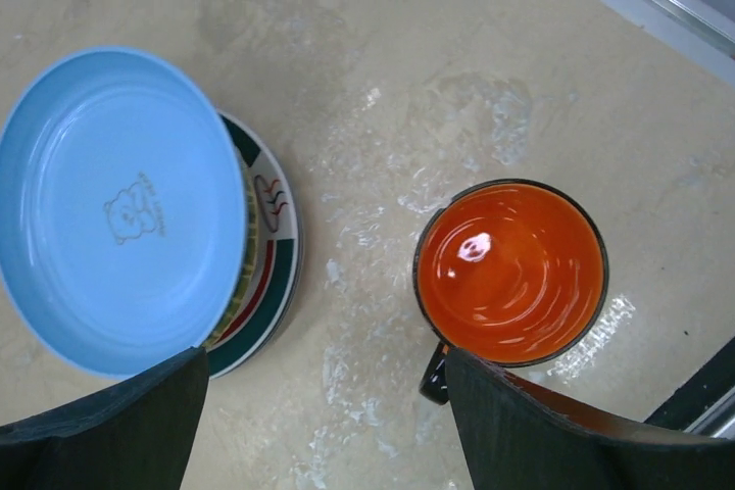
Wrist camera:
**Question:** Drag the orange mug horizontally toward the nearest side edge of the frame. Which of its sides is at the front, left or right?
**Answer:** right

**Question:** Annotating this image, I draw a line starting at the gripper and ending at the orange mug. Does it head left or right?
**Answer:** right

